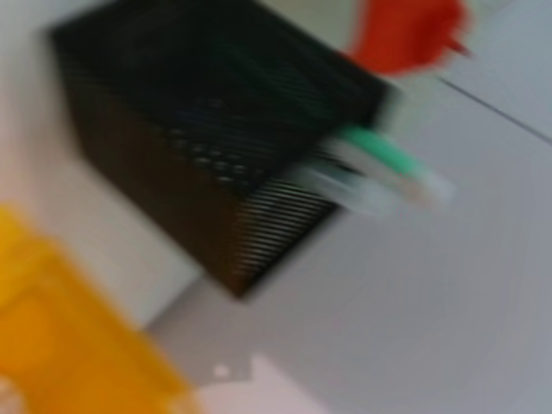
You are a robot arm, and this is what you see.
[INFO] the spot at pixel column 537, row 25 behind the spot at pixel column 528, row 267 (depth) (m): 0.125
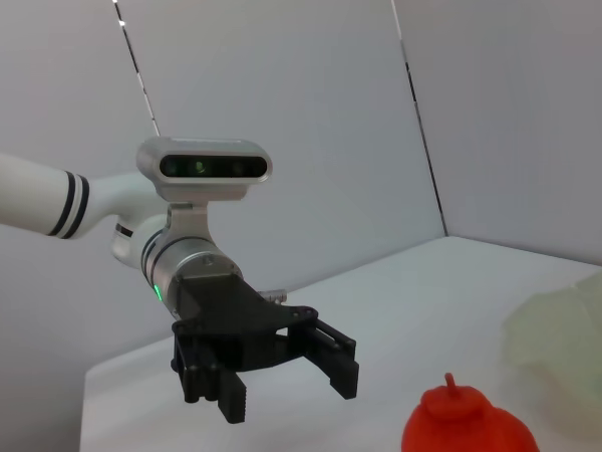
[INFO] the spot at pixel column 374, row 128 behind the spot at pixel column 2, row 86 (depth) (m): 0.149
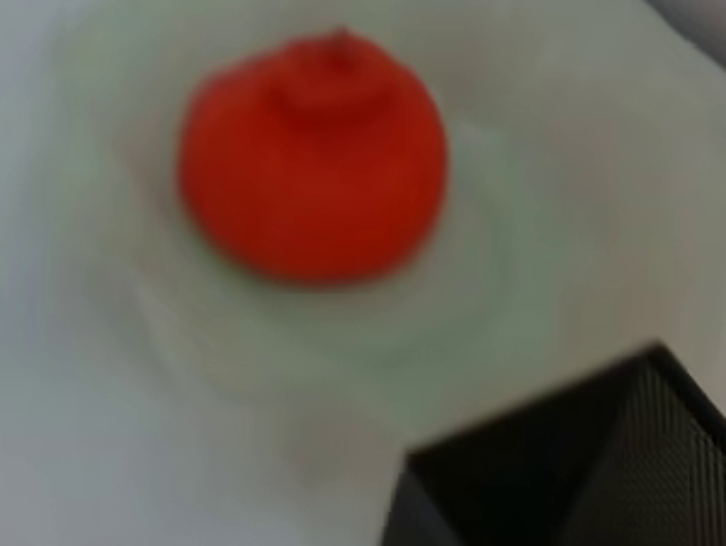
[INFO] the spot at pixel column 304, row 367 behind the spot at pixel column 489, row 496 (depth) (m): 0.098
